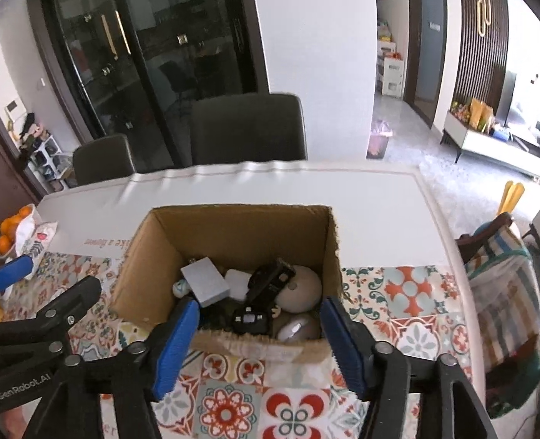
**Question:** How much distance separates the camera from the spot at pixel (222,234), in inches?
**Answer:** 12 inches.

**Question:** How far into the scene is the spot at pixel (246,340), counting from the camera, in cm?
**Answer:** 17 centimeters.

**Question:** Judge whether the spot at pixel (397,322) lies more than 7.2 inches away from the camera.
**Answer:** Yes.

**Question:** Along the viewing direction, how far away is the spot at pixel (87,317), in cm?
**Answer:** 34 centimeters.

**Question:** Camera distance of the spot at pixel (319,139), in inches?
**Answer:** 55 inches.

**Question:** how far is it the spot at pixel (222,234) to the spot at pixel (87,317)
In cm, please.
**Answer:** 35 centimeters.

